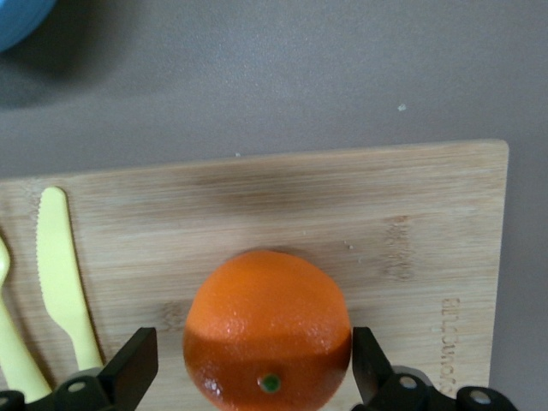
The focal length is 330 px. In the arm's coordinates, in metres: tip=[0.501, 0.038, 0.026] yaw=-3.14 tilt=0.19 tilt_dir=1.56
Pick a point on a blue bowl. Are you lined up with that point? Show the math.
Blue bowl: pixel (18, 19)
Where the gripper would land: (256, 334)
Error right in the image: about -0.082 m
Error up in the image: about 0.140 m
Image right, in the arm's axes = (cos(yaw), sin(yaw)) = (cos(-3.14), sin(-3.14)) = (-1.000, -0.002)
Image up, in the arm's axes = (-sin(yaw), cos(yaw)) = (0.002, -1.000)
Move = error right * image right + error up * image up = -0.082 * (-1.000, -0.002) + 0.140 * (0.002, -1.000) = (0.082, -0.140) m
Goal = tip + move = (0.501, 0.038) + (0.082, -0.140) = (0.583, -0.102) m
Distance to move = sqrt(0.082^2 + (-0.140)^2) = 0.162 m
Lined up (within 0.02 m)? 0.162 >= 0.02, so no
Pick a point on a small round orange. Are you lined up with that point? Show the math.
Small round orange: pixel (267, 330)
Where the gripper would land: (256, 334)
Error right in the image: about 0.008 m
Error up in the image: about 0.026 m
Image right, in the arm's axes = (cos(yaw), sin(yaw)) = (cos(-3.14), sin(-3.14)) = (-1.000, -0.002)
Image up, in the arm's axes = (-sin(yaw), cos(yaw)) = (0.002, -1.000)
Move = error right * image right + error up * image up = 0.008 * (-1.000, -0.002) + 0.026 * (0.002, -1.000) = (-0.008, -0.026) m
Goal = tip + move = (0.501, 0.038) + (-0.008, -0.026) = (0.493, 0.012) m
Distance to move = sqrt((-0.008)^2 + (-0.026)^2) = 0.027 m
Lined up (within 0.02 m)? 0.027 >= 0.02, so no
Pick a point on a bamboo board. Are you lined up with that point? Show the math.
Bamboo board: pixel (412, 223)
Where the gripper would land: (256, 334)
Error right in the image: about 0.081 m
Error up in the image: about 0.050 m
Image right, in the arm's axes = (cos(yaw), sin(yaw)) = (cos(-3.14), sin(-3.14)) = (-1.000, -0.002)
Image up, in the arm's axes = (-sin(yaw), cos(yaw)) = (0.002, -1.000)
Move = error right * image right + error up * image up = 0.081 * (-1.000, -0.002) + 0.050 * (0.002, -1.000) = (-0.081, -0.050) m
Goal = tip + move = (0.501, 0.038) + (-0.081, -0.050) = (0.420, -0.012) m
Distance to move = sqrt((-0.081)^2 + (-0.050)^2) = 0.095 m
Lined up (within 0.02 m)? 0.095 >= 0.02, so no
